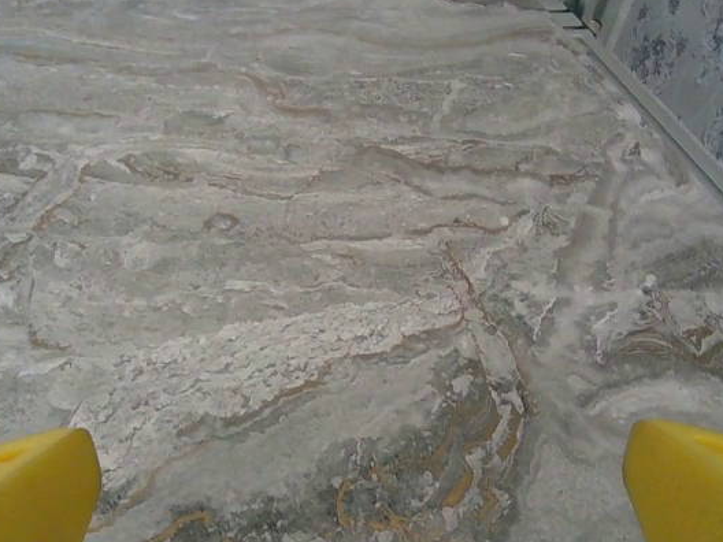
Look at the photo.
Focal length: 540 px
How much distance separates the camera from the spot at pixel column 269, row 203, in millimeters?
The spot at pixel column 269, row 203 sits about 239 mm away.

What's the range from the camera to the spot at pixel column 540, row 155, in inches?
10.6 in, roughly.

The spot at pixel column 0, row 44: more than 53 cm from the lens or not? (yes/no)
no

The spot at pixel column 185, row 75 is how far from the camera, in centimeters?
About 30.4 cm.

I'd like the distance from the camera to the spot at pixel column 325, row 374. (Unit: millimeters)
Approximately 185 mm.

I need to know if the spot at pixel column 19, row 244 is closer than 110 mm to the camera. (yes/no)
no

